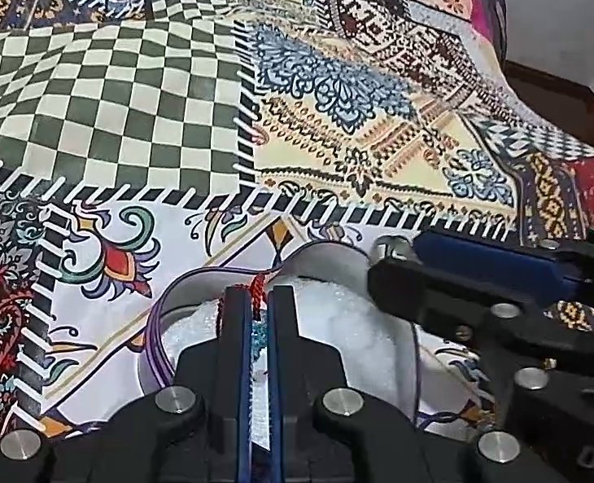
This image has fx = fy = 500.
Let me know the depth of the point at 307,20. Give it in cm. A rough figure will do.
51 centimeters
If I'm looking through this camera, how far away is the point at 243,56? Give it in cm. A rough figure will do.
27 centimeters
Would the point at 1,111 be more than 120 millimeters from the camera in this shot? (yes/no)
Yes
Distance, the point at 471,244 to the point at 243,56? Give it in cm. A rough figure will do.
18 centimeters
